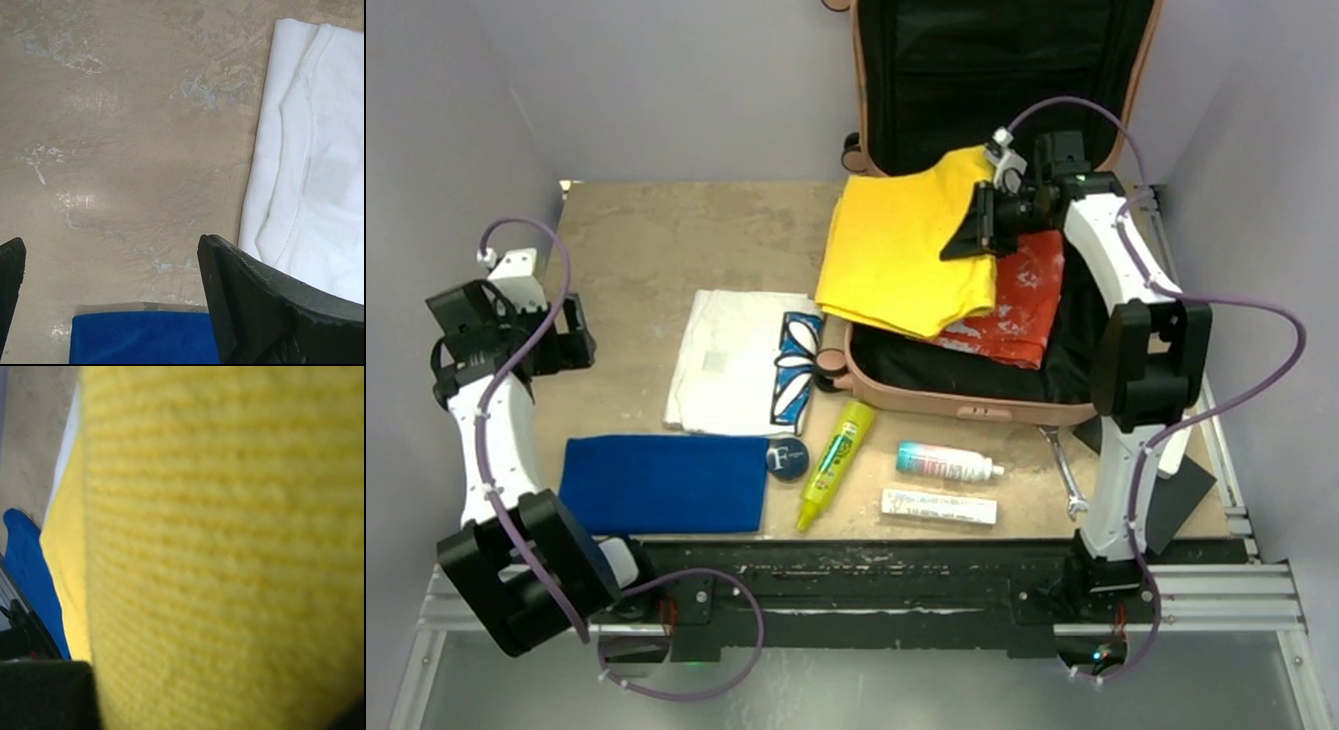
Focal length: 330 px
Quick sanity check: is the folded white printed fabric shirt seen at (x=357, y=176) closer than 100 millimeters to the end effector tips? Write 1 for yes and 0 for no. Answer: 0
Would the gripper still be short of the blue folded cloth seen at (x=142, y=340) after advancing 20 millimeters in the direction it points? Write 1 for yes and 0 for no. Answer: 0
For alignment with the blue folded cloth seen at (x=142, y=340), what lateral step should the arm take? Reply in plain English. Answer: Probably 15 millimeters to the right.
